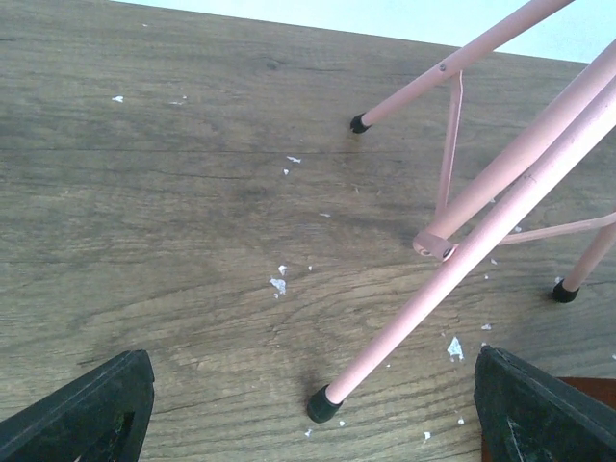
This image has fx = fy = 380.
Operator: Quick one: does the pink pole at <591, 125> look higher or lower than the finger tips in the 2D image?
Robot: In the 2D image, the pink pole at <591, 125> appears higher than the finger tips.
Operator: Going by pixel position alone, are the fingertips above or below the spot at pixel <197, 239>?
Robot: The fingertips appear below the spot at pixel <197, 239> in the camera image.
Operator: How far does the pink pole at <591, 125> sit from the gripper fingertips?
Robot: The gap between the jaw tips and the pink pole at <591, 125> is about 14.7 centimeters.
